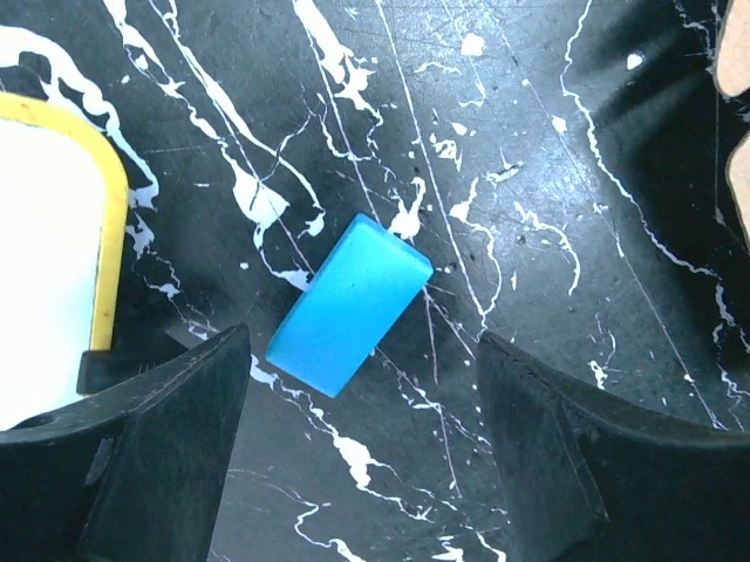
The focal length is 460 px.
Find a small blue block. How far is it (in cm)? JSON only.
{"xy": [373, 274], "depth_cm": 14.3}
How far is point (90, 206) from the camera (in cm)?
11.8
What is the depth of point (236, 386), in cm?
13.3
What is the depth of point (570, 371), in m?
0.173
